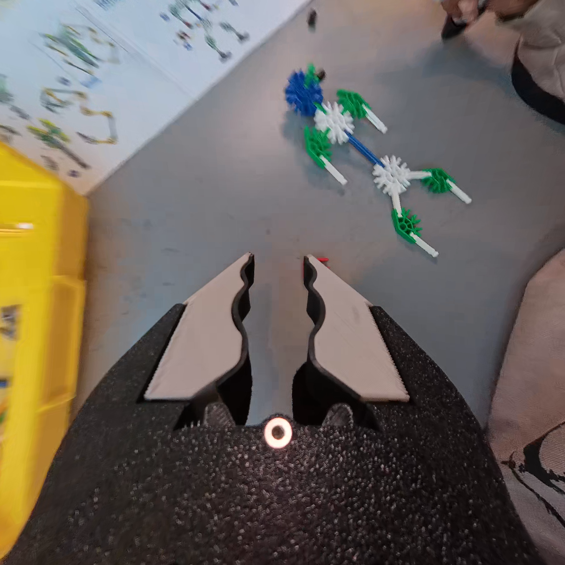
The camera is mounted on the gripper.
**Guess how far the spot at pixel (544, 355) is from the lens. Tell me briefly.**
About 0.208 m from the camera.

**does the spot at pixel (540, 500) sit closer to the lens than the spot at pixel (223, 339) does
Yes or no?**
No.

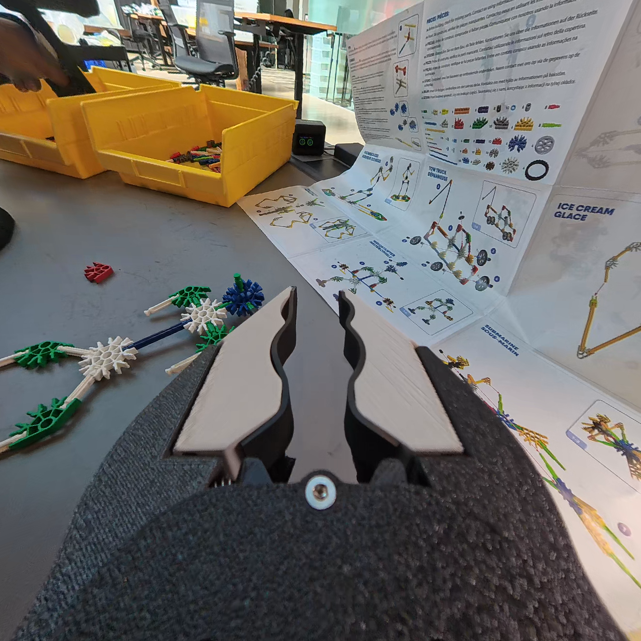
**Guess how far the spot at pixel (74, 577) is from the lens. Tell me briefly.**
About 0.044 m from the camera.

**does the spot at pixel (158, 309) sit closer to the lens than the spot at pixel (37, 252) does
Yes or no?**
Yes.

